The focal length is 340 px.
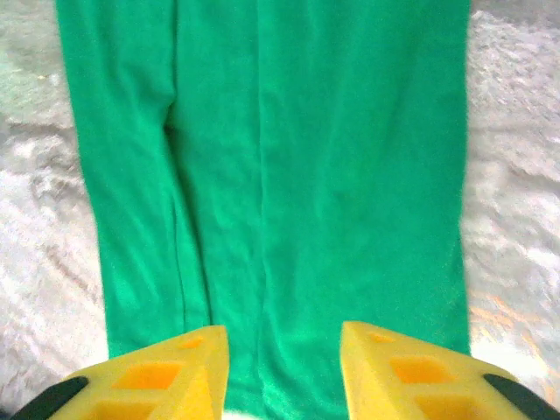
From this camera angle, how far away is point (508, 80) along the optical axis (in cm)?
13.2

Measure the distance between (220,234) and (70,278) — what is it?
0.187 metres

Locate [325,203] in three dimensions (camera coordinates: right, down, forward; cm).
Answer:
(2.2, -0.3, 17.0)

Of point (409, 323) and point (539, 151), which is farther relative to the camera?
point (409, 323)

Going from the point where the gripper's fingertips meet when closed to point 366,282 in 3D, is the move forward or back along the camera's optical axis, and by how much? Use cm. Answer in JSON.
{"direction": "forward", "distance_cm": 7.3}

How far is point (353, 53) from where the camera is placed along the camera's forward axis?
0.511 feet

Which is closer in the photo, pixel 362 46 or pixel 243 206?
pixel 362 46

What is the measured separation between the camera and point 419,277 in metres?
0.154

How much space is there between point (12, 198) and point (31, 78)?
0.122m

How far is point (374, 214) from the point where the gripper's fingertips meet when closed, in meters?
0.085

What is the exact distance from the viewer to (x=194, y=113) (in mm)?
205

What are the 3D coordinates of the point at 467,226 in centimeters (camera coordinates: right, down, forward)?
(8.1, 0.7, 14.7)

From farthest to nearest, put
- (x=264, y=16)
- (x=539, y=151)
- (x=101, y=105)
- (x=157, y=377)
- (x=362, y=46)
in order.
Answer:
1. (x=101, y=105)
2. (x=264, y=16)
3. (x=362, y=46)
4. (x=539, y=151)
5. (x=157, y=377)

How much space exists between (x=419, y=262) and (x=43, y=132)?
31.4 cm

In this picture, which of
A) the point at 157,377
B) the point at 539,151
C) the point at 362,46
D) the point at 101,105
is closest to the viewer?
the point at 157,377

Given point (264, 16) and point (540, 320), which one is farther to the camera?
point (264, 16)

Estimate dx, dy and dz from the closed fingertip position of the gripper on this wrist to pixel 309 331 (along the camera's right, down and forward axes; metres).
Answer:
(0.014, 0.030, 0.092)

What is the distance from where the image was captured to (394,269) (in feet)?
0.520

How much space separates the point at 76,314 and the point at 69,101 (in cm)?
18.7

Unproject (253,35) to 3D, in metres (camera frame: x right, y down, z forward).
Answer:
(-0.015, -0.092, 0.179)

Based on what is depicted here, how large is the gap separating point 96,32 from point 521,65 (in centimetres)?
25.6

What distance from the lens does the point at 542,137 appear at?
0.427ft

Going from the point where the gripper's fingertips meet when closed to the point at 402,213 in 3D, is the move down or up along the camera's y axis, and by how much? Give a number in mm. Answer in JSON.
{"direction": "up", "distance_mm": 34}

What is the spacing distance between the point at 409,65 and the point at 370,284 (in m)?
0.101

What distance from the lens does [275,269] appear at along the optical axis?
0.190 meters

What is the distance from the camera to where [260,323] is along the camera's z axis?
0.203 meters

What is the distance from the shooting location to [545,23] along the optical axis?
12.5cm
